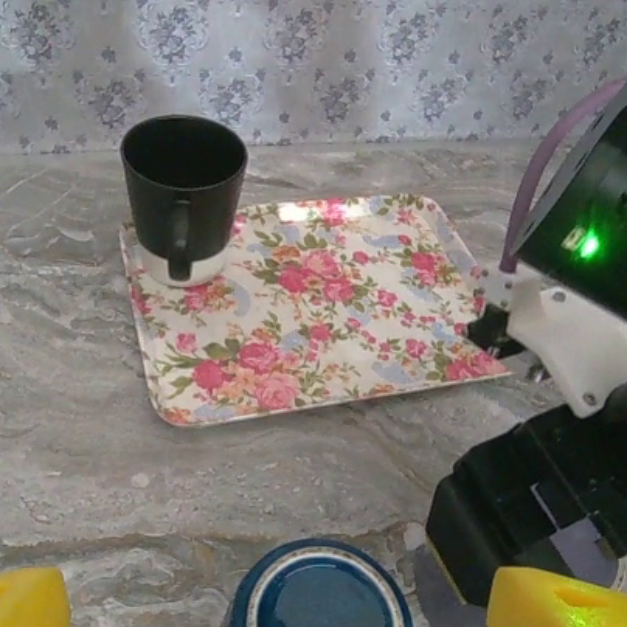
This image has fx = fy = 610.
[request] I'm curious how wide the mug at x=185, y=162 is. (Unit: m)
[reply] 0.078 m.
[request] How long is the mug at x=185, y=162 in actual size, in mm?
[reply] 122 mm.
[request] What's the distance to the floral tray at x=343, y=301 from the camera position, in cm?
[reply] 49.7 cm.
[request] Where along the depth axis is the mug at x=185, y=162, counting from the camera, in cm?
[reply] 46.0 cm.
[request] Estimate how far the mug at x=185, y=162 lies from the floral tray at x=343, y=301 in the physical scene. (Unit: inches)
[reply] 6.5 in.
